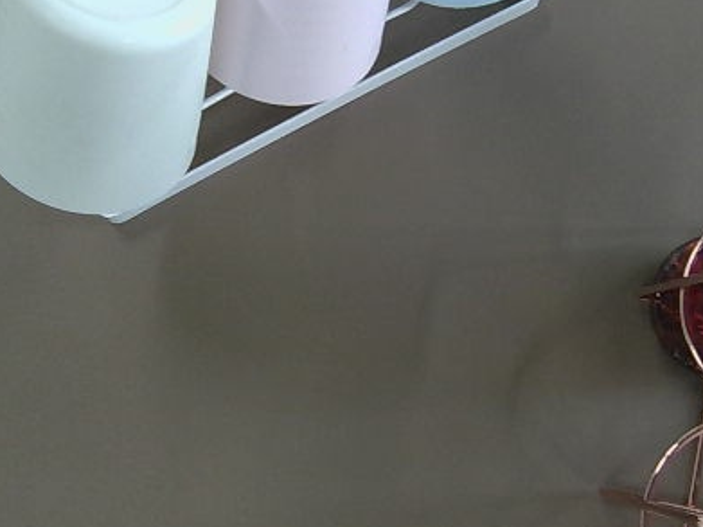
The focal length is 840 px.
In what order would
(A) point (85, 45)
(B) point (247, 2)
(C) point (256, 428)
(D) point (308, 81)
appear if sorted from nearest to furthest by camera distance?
(A) point (85, 45) → (B) point (247, 2) → (D) point (308, 81) → (C) point (256, 428)

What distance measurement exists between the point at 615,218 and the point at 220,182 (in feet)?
0.597

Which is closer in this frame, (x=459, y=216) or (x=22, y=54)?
(x=22, y=54)

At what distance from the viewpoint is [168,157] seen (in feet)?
0.897

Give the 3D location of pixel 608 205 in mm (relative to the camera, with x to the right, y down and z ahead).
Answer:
(119, -27, 382)

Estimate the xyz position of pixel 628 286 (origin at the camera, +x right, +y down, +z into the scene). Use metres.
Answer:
(0.127, 0.011, 0.376)

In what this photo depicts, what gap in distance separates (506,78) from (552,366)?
0.136 meters

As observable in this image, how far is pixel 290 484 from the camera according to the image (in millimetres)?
362

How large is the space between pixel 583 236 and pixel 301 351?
0.456 feet

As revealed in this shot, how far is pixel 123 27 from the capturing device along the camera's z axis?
0.227 m

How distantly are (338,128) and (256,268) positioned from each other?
0.246ft

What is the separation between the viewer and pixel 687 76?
39.2 centimetres

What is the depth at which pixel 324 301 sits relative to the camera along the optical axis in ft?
1.228

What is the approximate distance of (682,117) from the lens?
389mm

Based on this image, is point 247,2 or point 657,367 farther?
point 657,367

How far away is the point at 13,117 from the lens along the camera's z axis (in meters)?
0.255

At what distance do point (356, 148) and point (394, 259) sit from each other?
0.054m

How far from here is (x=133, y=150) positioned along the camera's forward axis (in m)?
0.262

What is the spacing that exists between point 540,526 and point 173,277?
194 millimetres

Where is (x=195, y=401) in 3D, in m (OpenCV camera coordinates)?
(-0.068, 0.060, 0.367)

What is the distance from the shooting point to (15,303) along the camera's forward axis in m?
0.373

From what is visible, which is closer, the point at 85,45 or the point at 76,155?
the point at 85,45

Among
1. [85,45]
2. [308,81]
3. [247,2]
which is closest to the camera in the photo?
[85,45]
